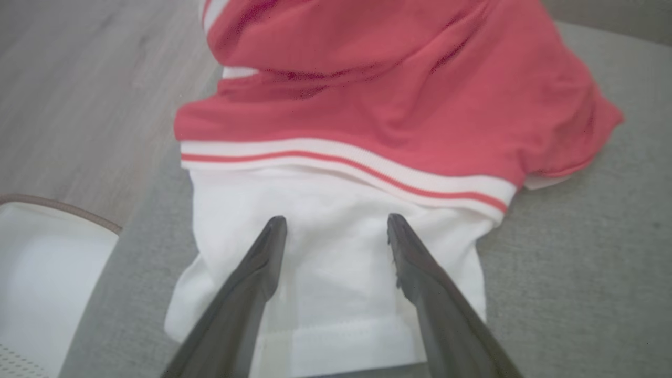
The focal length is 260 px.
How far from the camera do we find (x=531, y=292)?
0.334 ft

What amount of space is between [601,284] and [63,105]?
3.333ft

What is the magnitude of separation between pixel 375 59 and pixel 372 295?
101 mm

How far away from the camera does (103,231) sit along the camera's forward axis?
35.0cm

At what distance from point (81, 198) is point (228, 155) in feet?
2.15

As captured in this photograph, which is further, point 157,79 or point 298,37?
point 157,79

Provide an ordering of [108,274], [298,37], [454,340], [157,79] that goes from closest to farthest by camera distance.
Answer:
[454,340] < [298,37] < [108,274] < [157,79]

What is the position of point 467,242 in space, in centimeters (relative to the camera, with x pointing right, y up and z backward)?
(5.4, -1.7, -10.4)

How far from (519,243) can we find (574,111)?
61 mm

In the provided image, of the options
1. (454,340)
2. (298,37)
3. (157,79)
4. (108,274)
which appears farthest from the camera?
(157,79)

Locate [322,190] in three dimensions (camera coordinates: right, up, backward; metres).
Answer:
(-0.007, 0.005, -0.121)

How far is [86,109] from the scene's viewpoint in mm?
618

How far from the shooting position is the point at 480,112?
0.12 meters

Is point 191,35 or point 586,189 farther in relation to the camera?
point 191,35

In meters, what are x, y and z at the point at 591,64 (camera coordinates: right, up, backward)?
(0.161, 0.086, -0.152)

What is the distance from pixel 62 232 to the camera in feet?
1.30

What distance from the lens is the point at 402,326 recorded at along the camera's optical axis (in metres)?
0.10

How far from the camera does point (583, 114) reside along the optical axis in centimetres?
10.8

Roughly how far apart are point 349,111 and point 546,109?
8.7cm

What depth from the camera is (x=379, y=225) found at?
11.4 cm

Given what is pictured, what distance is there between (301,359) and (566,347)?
0.10 metres

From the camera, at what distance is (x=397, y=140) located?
0.390ft

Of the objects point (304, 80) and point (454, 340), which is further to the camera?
point (304, 80)
